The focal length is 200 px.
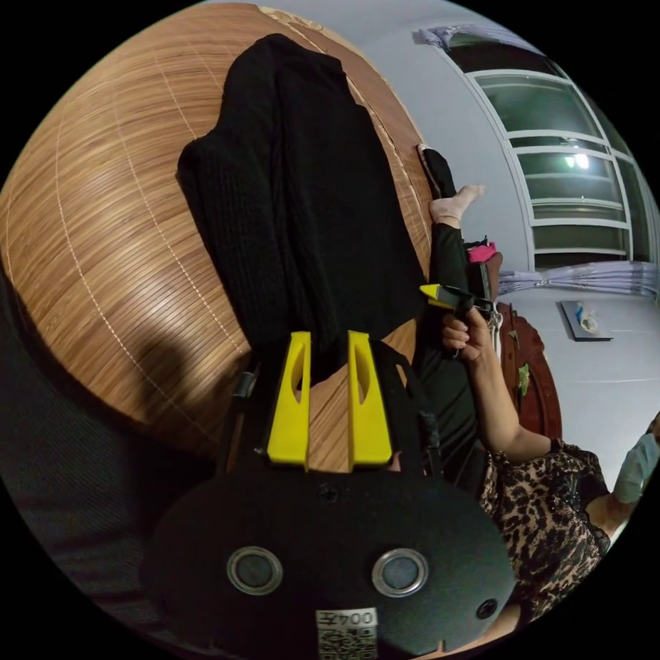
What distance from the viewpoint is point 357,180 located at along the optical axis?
27.8 centimetres

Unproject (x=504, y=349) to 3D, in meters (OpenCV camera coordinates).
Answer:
(1.167, 0.118, 1.034)

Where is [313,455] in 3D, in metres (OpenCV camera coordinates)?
(-0.022, 0.177, 0.250)

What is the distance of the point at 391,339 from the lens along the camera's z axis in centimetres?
39.8

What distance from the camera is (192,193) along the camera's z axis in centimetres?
13.5

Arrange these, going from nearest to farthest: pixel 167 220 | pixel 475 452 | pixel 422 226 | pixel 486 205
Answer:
pixel 167 220, pixel 475 452, pixel 422 226, pixel 486 205

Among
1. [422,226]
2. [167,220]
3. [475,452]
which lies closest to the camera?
[167,220]

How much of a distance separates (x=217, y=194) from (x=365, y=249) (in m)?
0.221

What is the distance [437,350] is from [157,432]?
56.9cm

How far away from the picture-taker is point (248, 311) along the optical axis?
174 mm

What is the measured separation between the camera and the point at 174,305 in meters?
0.139

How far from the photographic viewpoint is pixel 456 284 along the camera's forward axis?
1.798 ft

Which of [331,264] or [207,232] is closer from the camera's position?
[207,232]

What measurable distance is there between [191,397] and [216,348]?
2.01 inches

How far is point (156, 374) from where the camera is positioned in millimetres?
126

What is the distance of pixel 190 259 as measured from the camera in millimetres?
148

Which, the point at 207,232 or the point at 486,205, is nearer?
the point at 207,232

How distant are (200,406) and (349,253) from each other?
26.1 centimetres

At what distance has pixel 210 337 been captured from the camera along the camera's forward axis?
6.41 inches

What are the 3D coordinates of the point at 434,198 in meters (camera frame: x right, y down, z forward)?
(0.489, -0.618, 0.748)

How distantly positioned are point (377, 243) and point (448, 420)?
1.379 ft

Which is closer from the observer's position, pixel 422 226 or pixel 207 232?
pixel 207 232

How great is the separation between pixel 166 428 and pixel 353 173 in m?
0.416
